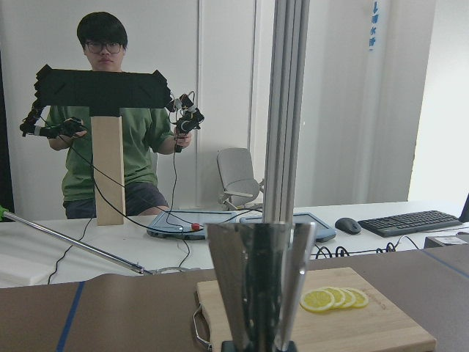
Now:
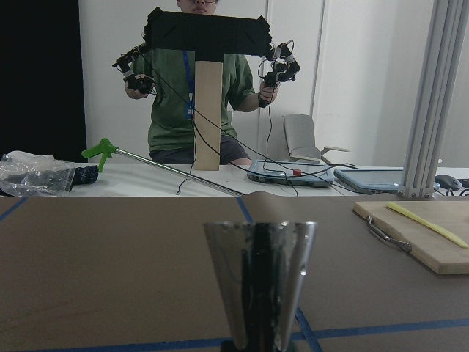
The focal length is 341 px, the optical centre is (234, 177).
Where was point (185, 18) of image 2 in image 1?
[75, 75]
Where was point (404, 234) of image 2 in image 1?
[213, 331]
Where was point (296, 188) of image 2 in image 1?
[191, 245]
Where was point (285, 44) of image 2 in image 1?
[186, 95]
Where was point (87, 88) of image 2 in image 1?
[11, 130]
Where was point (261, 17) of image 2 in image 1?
[156, 71]
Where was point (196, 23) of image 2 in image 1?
[87, 80]
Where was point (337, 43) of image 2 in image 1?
[269, 78]
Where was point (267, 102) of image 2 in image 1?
[182, 147]
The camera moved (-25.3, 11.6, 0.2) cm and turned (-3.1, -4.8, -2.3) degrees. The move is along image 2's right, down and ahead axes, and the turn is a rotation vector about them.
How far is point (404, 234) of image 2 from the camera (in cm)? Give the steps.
Match in image 1: (213, 331)
Lens distortion: small
Without the rotation = (213, 331) rotated by (3.1, 4.8, 2.3) degrees = (236, 309)
Parallax in x = 236 - 404 = -168 px
Pixels from centre = 236 - 234 = 2 px
Depth = (focal length * move right - pixels from centre * move ahead) / parallax = (341 * (-25.3) - 2 * 0.2) / (-168) = (-8627.3 - 0.4) / (-168) = -8627.7 / (-168) = 51.4 cm
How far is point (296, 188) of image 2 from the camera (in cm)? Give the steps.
Match in image 1: (191, 245)
Lens distortion: small
Without the rotation = (191, 245) rotated by (3.1, 4.8, 2.3) degrees = (218, 224)
Parallax in x = 218 - 296 = -78 px
Pixels from centre = 218 - 234 = -16 px
Depth = (focal length * move right - pixels from centre * move ahead) / parallax = (341 * (-25.3) - (-16) * 0.2) / (-78) = (-8627.3 - (-3.2)) / (-78) = -8624.1 / (-78) = 110.6 cm
